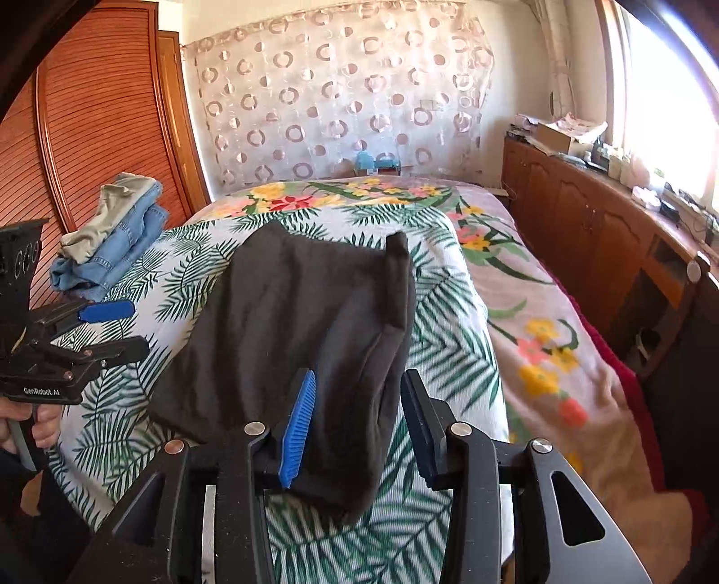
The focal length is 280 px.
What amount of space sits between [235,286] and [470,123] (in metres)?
2.20

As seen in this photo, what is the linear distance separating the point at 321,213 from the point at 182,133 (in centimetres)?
213.7

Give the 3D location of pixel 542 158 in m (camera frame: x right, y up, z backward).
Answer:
(1.116, 0.904, -1.322)

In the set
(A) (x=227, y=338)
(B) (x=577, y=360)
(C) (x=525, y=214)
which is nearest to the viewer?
(A) (x=227, y=338)

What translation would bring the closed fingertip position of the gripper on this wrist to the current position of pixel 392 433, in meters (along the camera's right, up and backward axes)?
(0.019, -0.031, -0.021)

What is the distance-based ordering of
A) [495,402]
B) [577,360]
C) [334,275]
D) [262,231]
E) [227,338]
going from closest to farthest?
[495,402] → [227,338] → [334,275] → [262,231] → [577,360]

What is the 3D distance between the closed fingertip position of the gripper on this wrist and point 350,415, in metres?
0.03

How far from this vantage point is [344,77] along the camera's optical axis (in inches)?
63.12

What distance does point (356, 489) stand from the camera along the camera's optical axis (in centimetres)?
12.2

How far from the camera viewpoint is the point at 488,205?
3.342 ft

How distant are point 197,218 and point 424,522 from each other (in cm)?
138.1

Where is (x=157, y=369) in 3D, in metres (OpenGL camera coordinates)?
(-0.165, -0.049, -0.201)

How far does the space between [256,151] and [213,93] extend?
667 mm

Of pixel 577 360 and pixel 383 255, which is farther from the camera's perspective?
pixel 577 360

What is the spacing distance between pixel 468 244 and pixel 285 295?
670mm

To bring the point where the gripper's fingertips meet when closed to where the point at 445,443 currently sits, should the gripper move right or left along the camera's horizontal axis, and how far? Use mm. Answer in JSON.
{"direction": "right", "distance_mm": 24}

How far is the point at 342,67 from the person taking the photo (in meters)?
1.55

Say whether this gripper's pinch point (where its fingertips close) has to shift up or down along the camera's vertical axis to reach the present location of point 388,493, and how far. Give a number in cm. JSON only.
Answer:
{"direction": "down", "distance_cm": 5.5}

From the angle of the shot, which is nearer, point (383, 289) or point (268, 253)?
point (383, 289)

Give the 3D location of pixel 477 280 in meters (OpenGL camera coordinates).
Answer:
(0.280, 0.066, -0.638)

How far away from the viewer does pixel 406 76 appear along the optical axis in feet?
5.13

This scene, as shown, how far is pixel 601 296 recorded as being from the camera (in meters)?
0.96

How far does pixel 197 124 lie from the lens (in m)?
1.79

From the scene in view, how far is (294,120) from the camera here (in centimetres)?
181.5

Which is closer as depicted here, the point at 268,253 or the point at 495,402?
the point at 495,402

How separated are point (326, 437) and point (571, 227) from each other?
1.60 m

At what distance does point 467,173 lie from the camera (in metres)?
1.94
